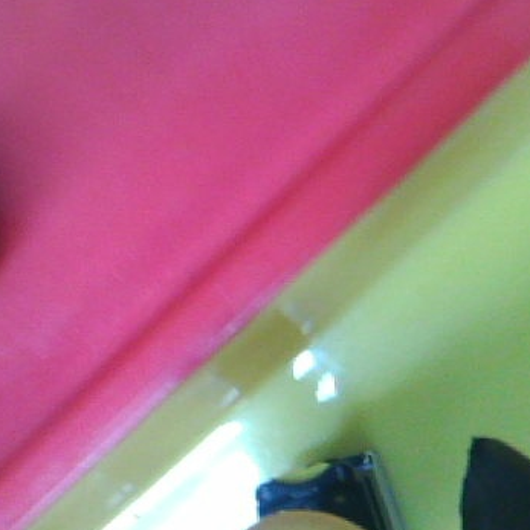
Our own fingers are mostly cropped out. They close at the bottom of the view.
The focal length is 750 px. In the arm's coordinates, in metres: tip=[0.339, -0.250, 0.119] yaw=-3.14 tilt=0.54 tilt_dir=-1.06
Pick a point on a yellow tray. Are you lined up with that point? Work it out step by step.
Yellow tray: at (517, 260)
Where the gripper would land: (322, 451)
Error right in the picture ≈ 0.052 m
Error up in the picture ≈ 0.050 m
Picture right, in the arm's axes = (cos(yaw), sin(yaw)) = (cos(-3.14), sin(-3.14)) = (-1.000, -0.002)
Picture up, in the arm's axes = (-sin(yaw), cos(yaw)) = (0.002, -1.000)
Move = error right × picture right + error up × picture up = 0.052 × (-1.000, -0.002) + 0.050 × (0.002, -1.000) = (-0.052, -0.050) m
Target = tip + move = (0.339, -0.250) + (-0.052, -0.050) = (0.287, -0.300) m
Length of the move = √((-0.052)² + (-0.050)²) = 0.072 m
Lined up (within 0.02 m)? 0.072 ≥ 0.02, so no
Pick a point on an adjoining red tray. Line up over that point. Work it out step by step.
Adjoining red tray: at (121, 124)
Where the gripper would land: (322, 451)
Error right in the picture ≈ -0.055 m
Error up in the picture ≈ 0.098 m
Picture right, in the arm's axes = (cos(yaw), sin(yaw)) = (cos(-3.14), sin(-3.14)) = (-1.000, -0.002)
Picture up, in the arm's axes = (-sin(yaw), cos(yaw)) = (0.002, -1.000)
Move = error right × picture right + error up × picture up = -0.055 × (-1.000, -0.002) + 0.098 × (0.002, -1.000) = (0.055, -0.098) m
Target = tip + move = (0.339, -0.250) + (0.055, -0.098) = (0.394, -0.348) m
Length of the move = √(0.055² + (-0.098)²) = 0.112 m
Lined up before moving (within 0.02 m)? 0.112 ≥ 0.02, so no
